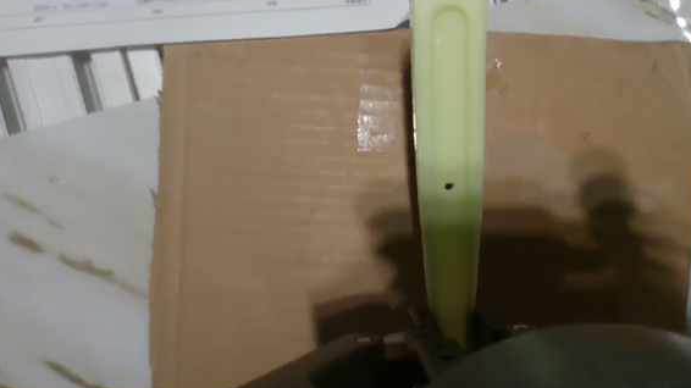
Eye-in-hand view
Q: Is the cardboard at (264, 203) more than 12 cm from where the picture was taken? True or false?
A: true
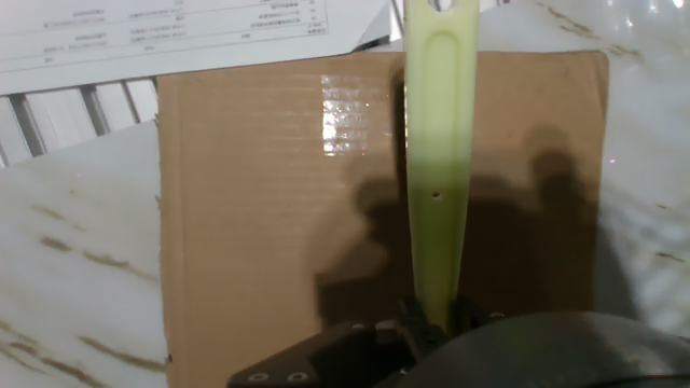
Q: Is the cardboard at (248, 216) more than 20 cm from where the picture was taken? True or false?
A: true
